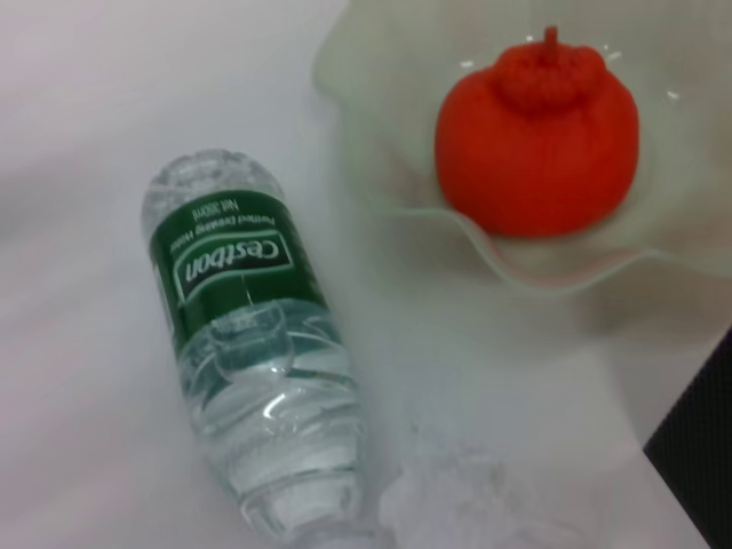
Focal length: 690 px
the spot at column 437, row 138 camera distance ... 309 millimetres.
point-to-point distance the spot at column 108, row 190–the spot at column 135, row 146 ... 30 millimetres.
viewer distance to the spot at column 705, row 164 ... 324 millimetres.
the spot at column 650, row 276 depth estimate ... 299 millimetres.
